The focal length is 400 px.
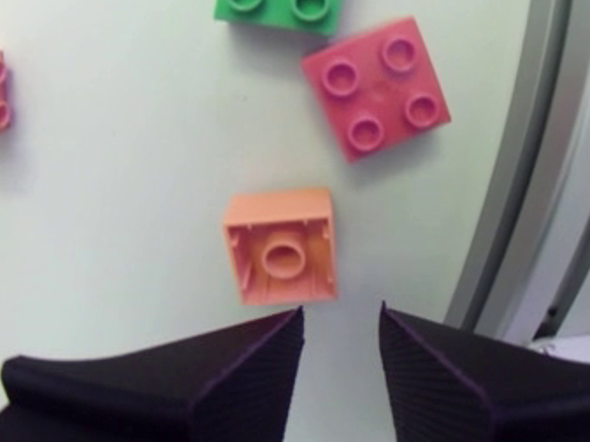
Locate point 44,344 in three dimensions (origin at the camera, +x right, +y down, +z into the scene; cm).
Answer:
(-13.5, 6.6, 17.6)

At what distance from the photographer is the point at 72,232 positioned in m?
0.142

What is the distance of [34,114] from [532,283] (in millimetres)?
175

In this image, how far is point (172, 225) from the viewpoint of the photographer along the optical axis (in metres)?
0.139

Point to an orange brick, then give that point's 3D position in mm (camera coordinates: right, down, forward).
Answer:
[281, 246], at (-4, 8, 122)

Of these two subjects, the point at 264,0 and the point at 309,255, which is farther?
the point at 309,255

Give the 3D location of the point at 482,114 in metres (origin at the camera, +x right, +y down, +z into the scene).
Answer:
(0.060, -0.035, 0.116)

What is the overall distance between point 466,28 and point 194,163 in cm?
9.7

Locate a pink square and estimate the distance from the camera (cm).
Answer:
(378, 85), 9.5 cm

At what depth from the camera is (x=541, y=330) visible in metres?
0.114

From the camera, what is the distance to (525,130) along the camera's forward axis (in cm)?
10.3

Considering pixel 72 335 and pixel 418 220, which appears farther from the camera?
pixel 72 335

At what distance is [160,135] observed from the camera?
0.123 meters

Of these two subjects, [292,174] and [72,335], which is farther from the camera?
[72,335]

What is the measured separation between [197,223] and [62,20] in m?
0.087

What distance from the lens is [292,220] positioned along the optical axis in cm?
11.0

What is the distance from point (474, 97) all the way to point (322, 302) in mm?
94

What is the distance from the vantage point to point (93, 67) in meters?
0.113

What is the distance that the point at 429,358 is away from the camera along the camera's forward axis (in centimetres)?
6.3
